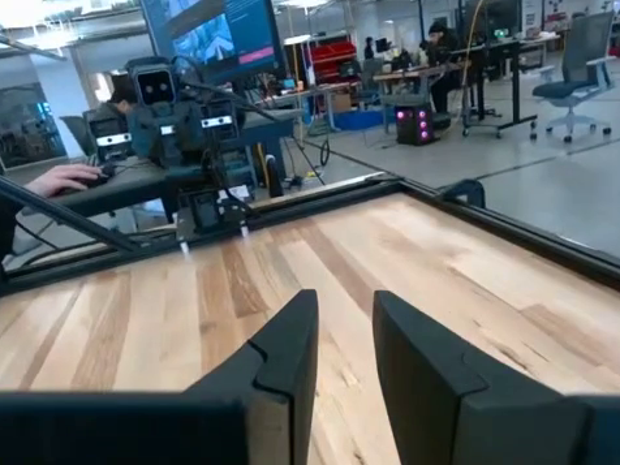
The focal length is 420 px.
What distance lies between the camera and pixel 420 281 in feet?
1.616

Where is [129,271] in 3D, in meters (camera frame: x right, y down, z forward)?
(-0.293, 0.063, 0.681)

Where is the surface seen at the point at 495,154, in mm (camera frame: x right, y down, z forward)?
(1765, -744, 4030)

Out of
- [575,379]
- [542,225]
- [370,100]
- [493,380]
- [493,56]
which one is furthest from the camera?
[370,100]

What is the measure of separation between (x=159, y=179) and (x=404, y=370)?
104.9cm

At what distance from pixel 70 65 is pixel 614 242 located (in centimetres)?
477.9

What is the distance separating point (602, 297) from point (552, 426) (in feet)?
1.470

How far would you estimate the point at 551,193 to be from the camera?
2911mm

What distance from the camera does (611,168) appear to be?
3.147 metres

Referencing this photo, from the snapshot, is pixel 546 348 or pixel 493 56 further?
pixel 493 56

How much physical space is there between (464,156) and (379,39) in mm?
2036

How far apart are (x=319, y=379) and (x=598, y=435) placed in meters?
0.350

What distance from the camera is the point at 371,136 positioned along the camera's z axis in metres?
5.735

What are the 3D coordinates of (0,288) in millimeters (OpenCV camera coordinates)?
(-499, 90, 669)

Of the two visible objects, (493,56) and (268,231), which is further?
(493,56)

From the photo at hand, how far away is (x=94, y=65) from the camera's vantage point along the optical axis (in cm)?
428.1

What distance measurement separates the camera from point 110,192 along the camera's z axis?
102.8 centimetres

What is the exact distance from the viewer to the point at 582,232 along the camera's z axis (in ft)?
7.630

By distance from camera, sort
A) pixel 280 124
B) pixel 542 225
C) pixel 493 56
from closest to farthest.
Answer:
pixel 280 124, pixel 542 225, pixel 493 56

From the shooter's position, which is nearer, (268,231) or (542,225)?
(268,231)

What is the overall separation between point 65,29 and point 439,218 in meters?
4.751

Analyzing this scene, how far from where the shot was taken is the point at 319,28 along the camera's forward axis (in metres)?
5.133

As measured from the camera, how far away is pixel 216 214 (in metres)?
0.742
